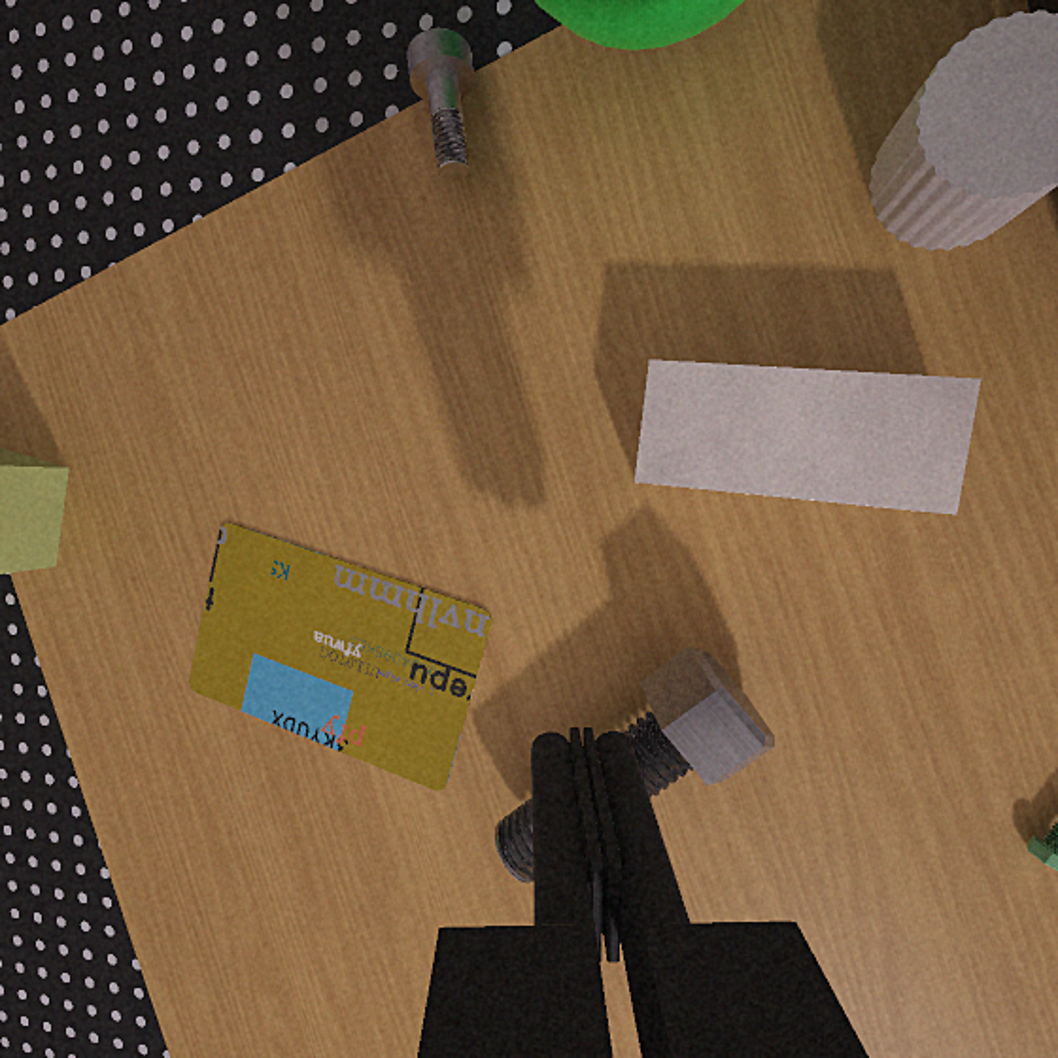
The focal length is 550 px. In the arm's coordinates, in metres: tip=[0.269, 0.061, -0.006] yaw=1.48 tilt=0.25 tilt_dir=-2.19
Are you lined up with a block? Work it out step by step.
Block: at (807, 433)
Where the gripper would land: (597, 692)
Gap right in the image ≈ 0.043 m
Gap up in the image ≈ 0.063 m
Image right, in the arm's axes = (cos(yaw), sin(yaw)) = (cos(1.48), sin(1.48)) = (0.091, 0.996)
Image up, in the arm's axes = (-sin(yaw), cos(yaw)) = (-0.996, 0.091)
Move = gap right × image right + gap up × image up = 0.043 × (0.091, 0.996) + 0.063 × (-0.996, 0.091) = (-0.059, 0.049) m
Target = tip + move = (0.269, 0.061) + (-0.059, 0.049) = (0.210, 0.110) m
Distance to move = √((-0.059)² + 0.049²) = 0.077 m
Lined up (within 0.02 m)? 0.077 ≥ 0.02, so no
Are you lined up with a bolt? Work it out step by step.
Bolt: at (686, 722)
Where the gripper would land: (597, 692)
Gap right in the image ≈ 0.021 m
Gap up in the image ≈ 0.004 m
Image right, in the arm's axes = (cos(yaw), sin(yaw)) = (cos(1.48), sin(1.48)) = (0.091, 0.996)
Image up, in the arm's axes = (-sin(yaw), cos(yaw)) = (-0.996, 0.091)
Move = gap right × image right + gap up × image up = 0.021 × (0.091, 0.996) + 0.004 × (-0.996, 0.091) = (-0.002, 0.021) m
Target = tip + move = (0.269, 0.061) + (-0.002, 0.021) = (0.267, 0.082) m
Distance to move = √((-0.002)² + 0.021²) = 0.021 m
Lined up (within 0.02 m)? 0.021 ≥ 0.02, so no
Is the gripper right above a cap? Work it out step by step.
Cap: at (973, 136)
Where the gripper would land: (597, 692)
Gap right in the image ≈ 0.069 m
Gap up in the image ≈ 0.115 m
Image right, in the arm's axes = (cos(yaw), sin(yaw)) = (cos(1.48), sin(1.48)) = (0.091, 0.996)
Image up, in the arm's axes = (-sin(yaw), cos(yaw)) = (-0.996, 0.091)
Move = gap right × image right + gap up × image up = 0.069 × (0.091, 0.996) + 0.115 × (-0.996, 0.091) = (-0.108, 0.079) m
Target = tip + move = (0.269, 0.061) + (-0.108, 0.079) = (0.161, 0.140) m
Distance to move = √((-0.108)² + 0.079²) = 0.134 m
Lined up (within 0.02 m)? 0.134 ≥ 0.02, so no
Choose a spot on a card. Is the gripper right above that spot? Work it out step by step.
Card: at (339, 654)
Where the gripper would land: (597, 692)
Gap right in the image ≈ -0.073 m
Gap up in the image ≈ 0.005 m
Image right, in the arm's axes = (cos(yaw), sin(yaw)) = (cos(1.48), sin(1.48)) = (0.091, 0.996)
Image up, in the arm's axes = (-sin(yaw), cos(yaw)) = (-0.996, 0.091)
Move = gap right × image right + gap up × image up = -0.073 × (0.091, 0.996) + 0.005 × (-0.996, 0.091) = (-0.012, -0.072) m
Target = tip + move = (0.269, 0.061) + (-0.012, -0.072) = (0.257, -0.011) m
Distance to move = √((-0.012)² + (-0.072)²) = 0.073 m
Lined up (within 0.02 m)? 0.073 ≥ 0.02, so no
